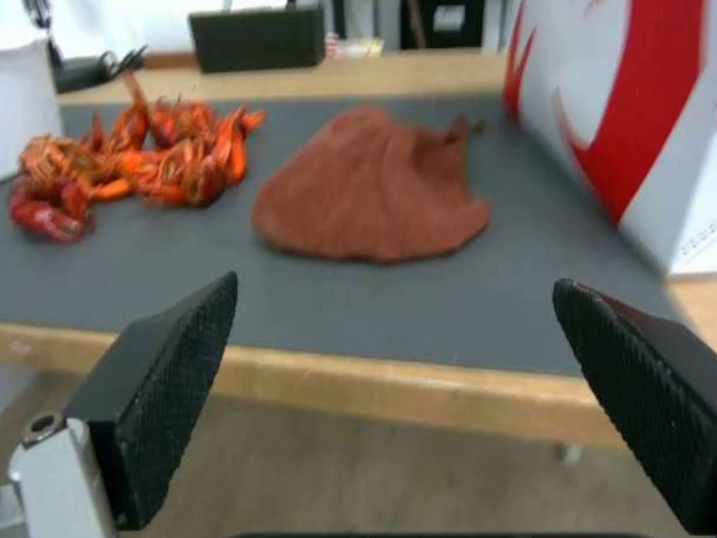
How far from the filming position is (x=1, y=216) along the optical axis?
33.7cm

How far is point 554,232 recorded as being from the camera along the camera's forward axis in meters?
0.265

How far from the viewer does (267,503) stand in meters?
0.970

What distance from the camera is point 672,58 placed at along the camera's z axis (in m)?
0.206

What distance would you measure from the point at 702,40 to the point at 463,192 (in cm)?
14.2

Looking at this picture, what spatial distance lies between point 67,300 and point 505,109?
0.449m

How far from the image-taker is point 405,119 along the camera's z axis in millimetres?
458

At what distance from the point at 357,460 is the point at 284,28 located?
0.794 meters

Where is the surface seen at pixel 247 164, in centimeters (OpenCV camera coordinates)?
(-11.1, -7.8, 38.6)

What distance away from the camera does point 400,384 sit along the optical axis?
0.185 metres

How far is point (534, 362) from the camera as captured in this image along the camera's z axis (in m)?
0.185

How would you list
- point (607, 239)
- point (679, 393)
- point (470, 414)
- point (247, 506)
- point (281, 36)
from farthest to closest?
1. point (247, 506)
2. point (281, 36)
3. point (607, 239)
4. point (470, 414)
5. point (679, 393)

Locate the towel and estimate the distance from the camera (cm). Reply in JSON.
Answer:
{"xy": [372, 190], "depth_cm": 25.5}

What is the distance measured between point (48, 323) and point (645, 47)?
373 mm

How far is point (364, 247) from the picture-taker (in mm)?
242

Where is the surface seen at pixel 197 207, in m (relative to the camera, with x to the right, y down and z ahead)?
(-0.135, -0.039, 0.325)

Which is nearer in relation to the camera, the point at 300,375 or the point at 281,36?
the point at 300,375

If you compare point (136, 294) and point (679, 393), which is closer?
point (679, 393)
